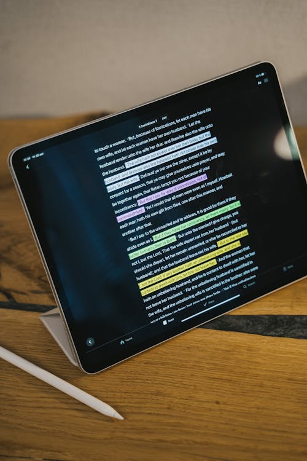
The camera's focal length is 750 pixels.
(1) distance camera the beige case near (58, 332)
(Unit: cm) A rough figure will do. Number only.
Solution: 67
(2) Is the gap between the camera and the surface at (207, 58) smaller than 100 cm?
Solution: Yes.
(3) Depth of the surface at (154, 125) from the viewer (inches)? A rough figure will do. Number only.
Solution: 25
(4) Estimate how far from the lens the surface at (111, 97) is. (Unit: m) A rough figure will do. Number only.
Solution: 0.87
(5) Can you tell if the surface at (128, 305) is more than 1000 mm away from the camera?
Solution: No.
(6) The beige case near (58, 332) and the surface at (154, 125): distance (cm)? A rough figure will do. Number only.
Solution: 20
